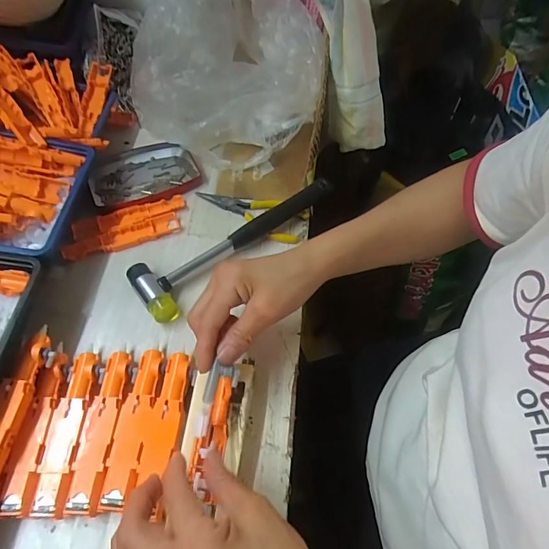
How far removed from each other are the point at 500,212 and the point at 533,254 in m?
0.08

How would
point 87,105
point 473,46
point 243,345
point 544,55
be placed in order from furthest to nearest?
1. point 544,55
2. point 473,46
3. point 87,105
4. point 243,345

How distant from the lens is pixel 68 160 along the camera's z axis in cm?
41.4

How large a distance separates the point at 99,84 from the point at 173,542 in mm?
490

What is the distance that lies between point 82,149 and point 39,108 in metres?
0.09

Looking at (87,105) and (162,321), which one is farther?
(87,105)

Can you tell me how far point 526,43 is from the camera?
1.52 meters

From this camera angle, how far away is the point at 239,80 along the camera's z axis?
0.47 metres

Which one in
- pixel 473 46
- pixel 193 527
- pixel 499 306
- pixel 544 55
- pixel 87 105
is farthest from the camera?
pixel 544 55

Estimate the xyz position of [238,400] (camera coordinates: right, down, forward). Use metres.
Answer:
(-0.029, 0.101, 0.326)

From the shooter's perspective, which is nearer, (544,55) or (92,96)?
(92,96)

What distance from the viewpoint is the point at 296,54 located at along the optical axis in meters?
0.48

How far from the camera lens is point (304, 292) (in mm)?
300

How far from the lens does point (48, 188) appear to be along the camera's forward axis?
1.322ft

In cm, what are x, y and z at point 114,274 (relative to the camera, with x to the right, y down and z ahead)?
(-16.2, 0.0, 41.5)

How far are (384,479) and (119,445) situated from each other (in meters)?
0.23

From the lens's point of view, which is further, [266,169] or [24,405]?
[266,169]

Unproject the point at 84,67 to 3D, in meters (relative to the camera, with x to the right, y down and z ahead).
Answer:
(-0.249, -0.271, 0.535)

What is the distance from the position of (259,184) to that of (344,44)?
0.17 m

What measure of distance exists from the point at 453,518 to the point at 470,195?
0.25m

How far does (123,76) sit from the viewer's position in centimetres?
54.8

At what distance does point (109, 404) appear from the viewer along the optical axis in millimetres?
324

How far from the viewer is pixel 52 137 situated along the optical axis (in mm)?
426
